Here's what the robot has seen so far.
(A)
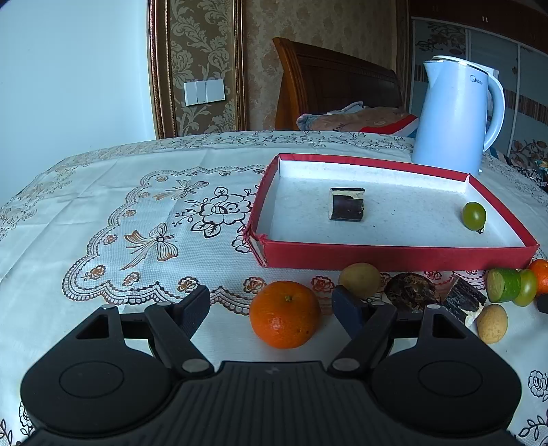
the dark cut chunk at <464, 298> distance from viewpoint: 13 cm
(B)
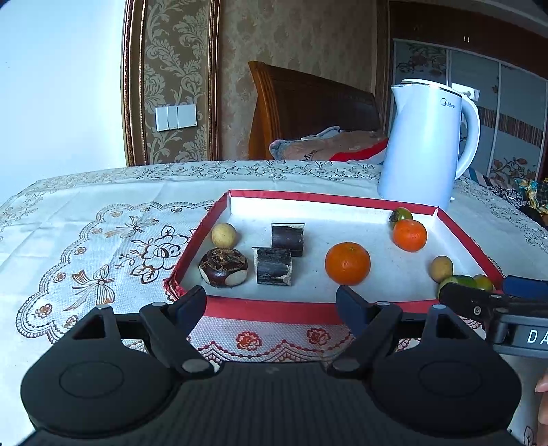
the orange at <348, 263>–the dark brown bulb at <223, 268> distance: 11 cm
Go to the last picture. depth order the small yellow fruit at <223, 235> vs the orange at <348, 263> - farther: the small yellow fruit
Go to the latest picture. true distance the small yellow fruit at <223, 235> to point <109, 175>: 45 cm
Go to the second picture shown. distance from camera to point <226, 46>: 93 cm
